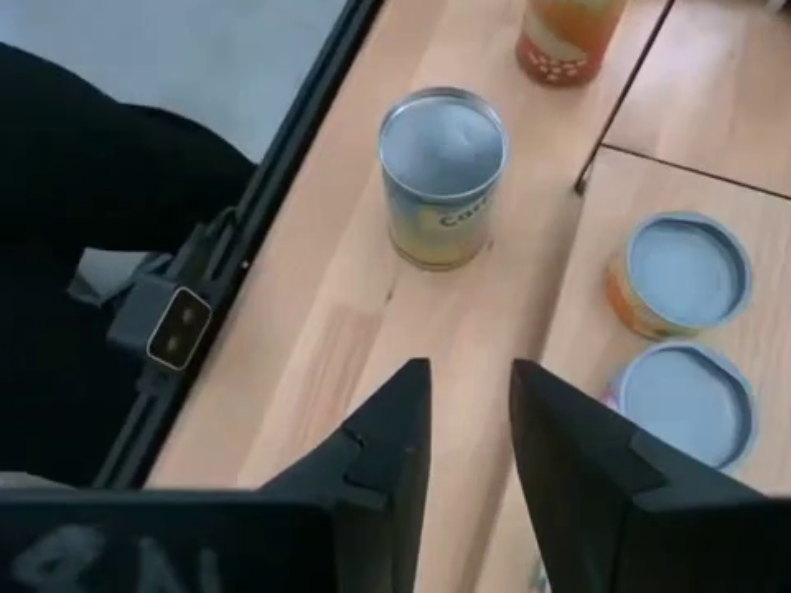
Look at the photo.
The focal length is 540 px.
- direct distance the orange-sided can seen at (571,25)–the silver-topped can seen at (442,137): 6 inches
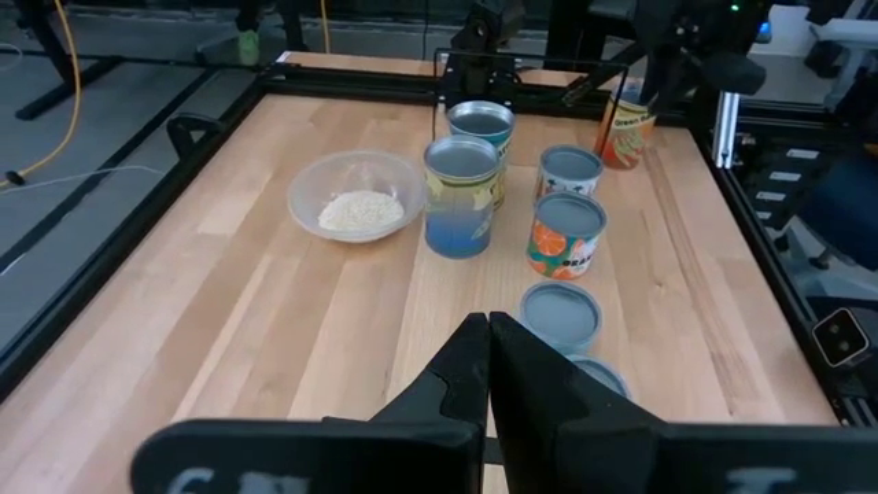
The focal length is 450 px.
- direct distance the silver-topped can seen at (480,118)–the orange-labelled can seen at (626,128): 10 inches
